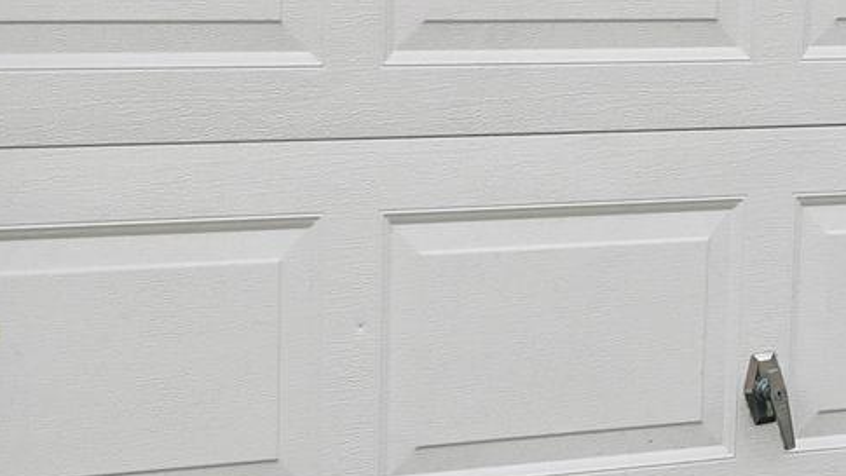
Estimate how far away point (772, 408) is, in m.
2.852
